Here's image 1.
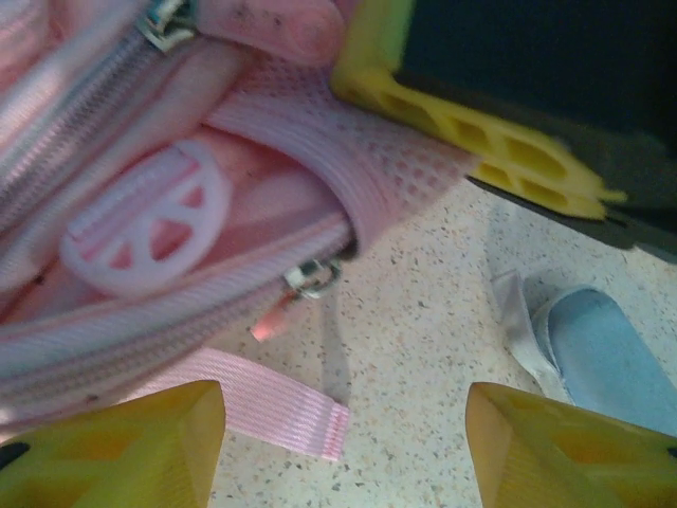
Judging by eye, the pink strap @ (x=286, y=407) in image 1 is 0.198 m from the camera.
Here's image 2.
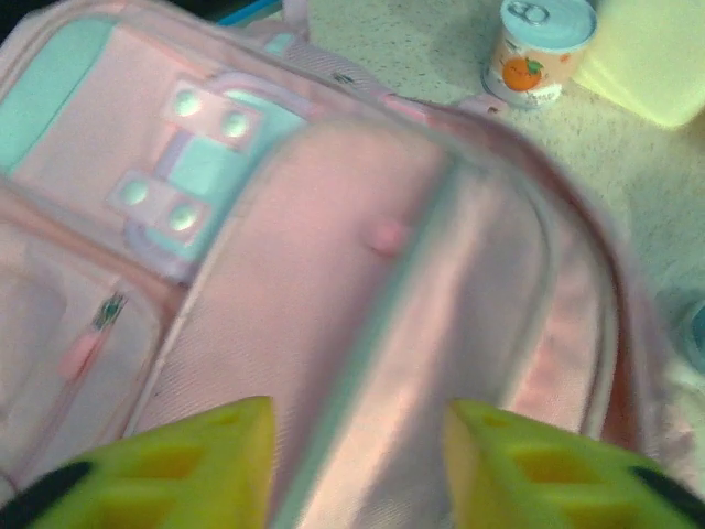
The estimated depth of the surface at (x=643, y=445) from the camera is 0.203 m.
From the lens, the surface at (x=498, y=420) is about 0.079 m away.
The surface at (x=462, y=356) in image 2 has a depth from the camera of 0.213 m.
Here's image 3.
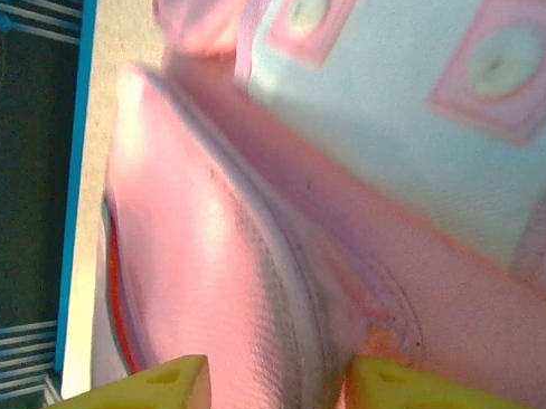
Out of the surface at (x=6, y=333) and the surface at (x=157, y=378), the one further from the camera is the surface at (x=6, y=333).
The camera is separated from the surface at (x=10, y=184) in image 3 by 0.607 m.
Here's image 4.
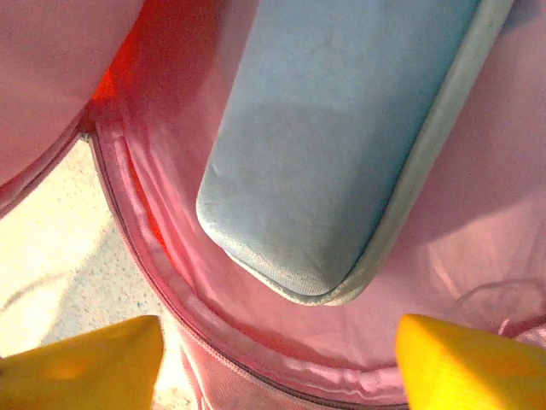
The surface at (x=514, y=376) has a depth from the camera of 0.062 m.
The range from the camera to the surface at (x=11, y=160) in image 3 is 0.602 m.
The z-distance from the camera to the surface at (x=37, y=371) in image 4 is 0.066 m.
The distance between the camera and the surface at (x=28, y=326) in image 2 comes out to 0.235 m.
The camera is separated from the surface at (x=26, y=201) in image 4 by 0.436 m.
